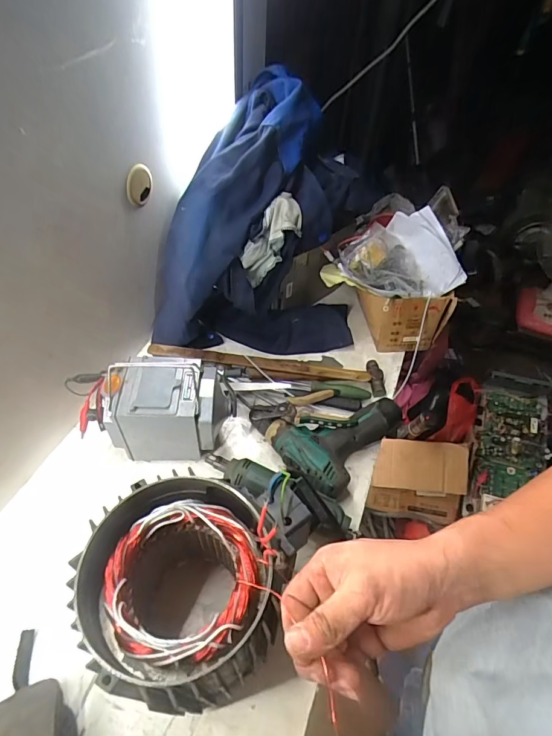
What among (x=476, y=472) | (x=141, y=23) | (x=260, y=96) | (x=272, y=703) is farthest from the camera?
(x=476, y=472)

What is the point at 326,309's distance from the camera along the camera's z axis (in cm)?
84.2

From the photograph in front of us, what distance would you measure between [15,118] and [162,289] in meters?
0.339

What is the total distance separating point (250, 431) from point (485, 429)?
0.801 metres

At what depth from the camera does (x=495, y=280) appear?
6.232 feet

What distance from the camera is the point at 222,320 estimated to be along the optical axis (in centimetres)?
77.1

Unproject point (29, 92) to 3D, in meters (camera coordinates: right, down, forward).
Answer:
(-0.273, -0.305, 0.454)

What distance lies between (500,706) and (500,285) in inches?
77.20

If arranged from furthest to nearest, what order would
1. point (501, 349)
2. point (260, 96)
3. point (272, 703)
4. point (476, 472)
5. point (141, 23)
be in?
point (501, 349) → point (476, 472) → point (260, 96) → point (141, 23) → point (272, 703)

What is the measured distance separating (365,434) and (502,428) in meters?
0.727

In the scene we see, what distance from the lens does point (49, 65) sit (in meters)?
0.419

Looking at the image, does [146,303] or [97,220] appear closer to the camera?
[97,220]

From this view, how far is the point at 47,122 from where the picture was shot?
48.3 cm

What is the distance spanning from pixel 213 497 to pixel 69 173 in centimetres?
46.4

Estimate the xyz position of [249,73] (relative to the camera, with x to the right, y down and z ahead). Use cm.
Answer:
(-4.3, -48.4, 67.1)

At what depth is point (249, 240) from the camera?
0.650 metres

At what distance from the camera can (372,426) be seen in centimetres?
63.2

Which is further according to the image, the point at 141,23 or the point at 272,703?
the point at 141,23

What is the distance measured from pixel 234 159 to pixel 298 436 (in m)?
0.437

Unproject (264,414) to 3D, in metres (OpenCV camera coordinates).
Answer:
(-0.017, 0.073, 0.640)

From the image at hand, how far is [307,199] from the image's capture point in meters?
0.650

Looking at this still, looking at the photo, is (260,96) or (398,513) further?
(398,513)

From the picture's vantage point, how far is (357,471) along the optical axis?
634mm
